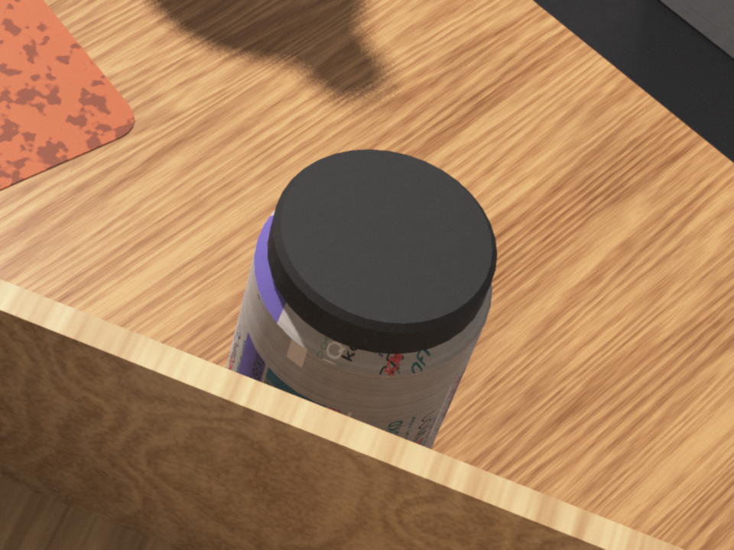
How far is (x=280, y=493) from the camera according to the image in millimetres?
471

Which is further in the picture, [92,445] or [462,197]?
[462,197]

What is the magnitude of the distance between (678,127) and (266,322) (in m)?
0.303

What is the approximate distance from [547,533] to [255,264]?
0.538 feet

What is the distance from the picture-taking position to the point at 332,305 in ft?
1.805

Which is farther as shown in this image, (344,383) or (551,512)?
(344,383)

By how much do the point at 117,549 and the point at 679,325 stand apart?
0.316m

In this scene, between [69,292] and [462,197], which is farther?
[69,292]

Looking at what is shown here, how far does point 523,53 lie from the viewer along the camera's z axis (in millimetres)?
825

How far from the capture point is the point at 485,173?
2.562 feet

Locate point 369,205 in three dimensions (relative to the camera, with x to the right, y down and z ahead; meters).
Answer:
(0.001, -0.021, 0.574)

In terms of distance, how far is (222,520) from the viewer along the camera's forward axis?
1.608 feet

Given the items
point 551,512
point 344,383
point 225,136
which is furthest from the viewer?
point 225,136

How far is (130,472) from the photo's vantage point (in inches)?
19.17

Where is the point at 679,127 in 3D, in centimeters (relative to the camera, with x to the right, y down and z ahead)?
(13.3, -6.3, 81.7)

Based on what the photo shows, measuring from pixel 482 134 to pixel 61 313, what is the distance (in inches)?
14.45

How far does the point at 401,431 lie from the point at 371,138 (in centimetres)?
21.2

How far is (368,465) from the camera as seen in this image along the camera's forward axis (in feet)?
1.474

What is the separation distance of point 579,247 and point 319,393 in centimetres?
22.1

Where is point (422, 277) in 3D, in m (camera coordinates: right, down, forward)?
(0.016, 0.001, 0.562)

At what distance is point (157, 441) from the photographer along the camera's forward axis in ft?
1.547

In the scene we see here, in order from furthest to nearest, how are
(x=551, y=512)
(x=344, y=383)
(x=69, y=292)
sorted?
1. (x=69, y=292)
2. (x=344, y=383)
3. (x=551, y=512)

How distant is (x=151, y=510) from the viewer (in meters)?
0.498
